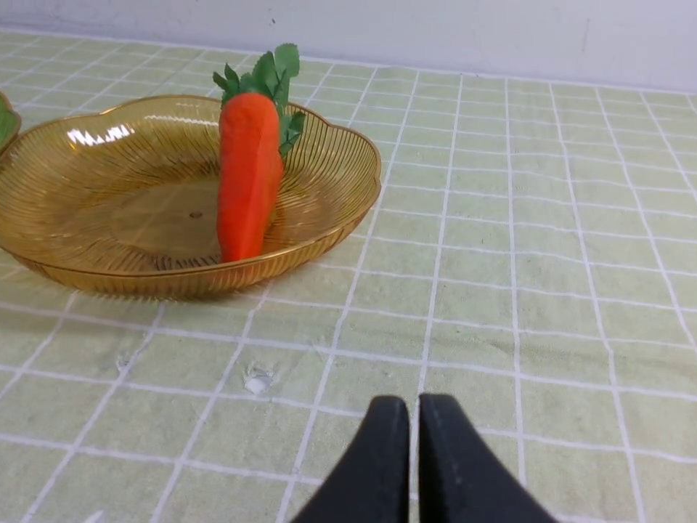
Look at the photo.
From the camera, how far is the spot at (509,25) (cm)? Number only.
71.7
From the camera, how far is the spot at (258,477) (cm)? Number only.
28.2
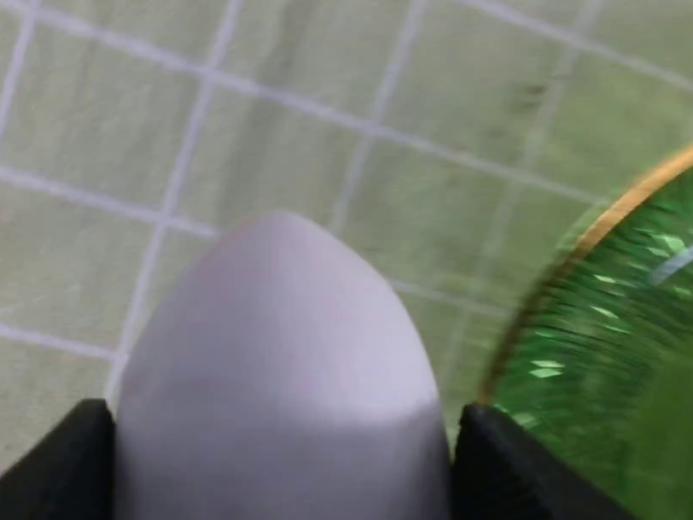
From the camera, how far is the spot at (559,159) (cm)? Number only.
23.2
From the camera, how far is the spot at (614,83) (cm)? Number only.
23.2
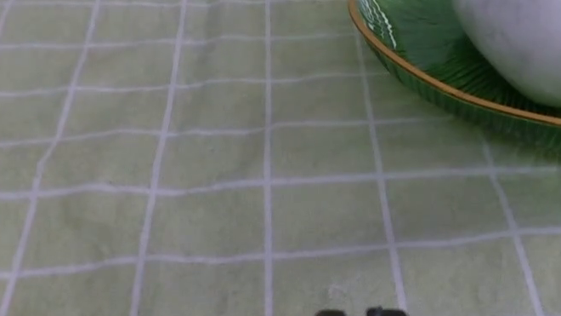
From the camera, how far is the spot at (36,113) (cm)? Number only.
37.5
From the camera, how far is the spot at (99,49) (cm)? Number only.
41.4
